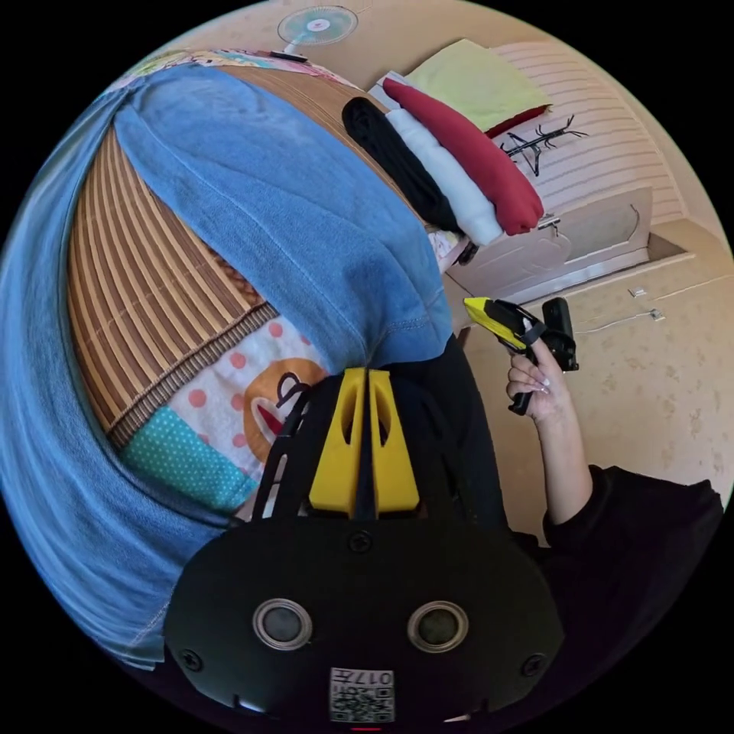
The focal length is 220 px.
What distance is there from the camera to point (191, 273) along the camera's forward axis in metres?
0.099

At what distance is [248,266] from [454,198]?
38.1 centimetres

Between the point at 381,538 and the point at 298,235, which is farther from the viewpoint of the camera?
the point at 298,235

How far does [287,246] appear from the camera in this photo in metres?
0.133

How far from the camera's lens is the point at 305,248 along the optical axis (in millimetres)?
141

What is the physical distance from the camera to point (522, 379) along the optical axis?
25.1 cm

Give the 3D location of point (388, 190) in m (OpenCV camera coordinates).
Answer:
(0.027, -0.261, 0.241)

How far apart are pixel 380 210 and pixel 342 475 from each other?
0.270m

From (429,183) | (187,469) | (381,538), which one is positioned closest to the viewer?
(381,538)

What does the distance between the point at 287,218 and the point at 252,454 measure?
17.3 cm

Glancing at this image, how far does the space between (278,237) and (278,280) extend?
0.122 ft

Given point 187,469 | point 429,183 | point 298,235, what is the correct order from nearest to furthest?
point 187,469
point 298,235
point 429,183

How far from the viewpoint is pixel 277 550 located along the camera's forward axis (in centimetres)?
4.1

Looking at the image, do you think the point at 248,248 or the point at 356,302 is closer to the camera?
the point at 248,248

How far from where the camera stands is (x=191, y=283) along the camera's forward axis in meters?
0.099

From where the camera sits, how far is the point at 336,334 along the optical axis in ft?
0.509

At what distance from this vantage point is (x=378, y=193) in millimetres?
224

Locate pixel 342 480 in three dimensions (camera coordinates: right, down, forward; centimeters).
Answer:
(-0.9, 3.5, 6.7)

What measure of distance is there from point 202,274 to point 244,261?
0.029m

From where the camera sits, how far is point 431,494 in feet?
0.206

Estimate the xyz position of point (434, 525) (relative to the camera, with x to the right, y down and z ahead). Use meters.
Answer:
(0.018, 0.041, 0.049)

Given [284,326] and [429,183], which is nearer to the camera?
[284,326]

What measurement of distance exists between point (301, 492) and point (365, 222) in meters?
0.235
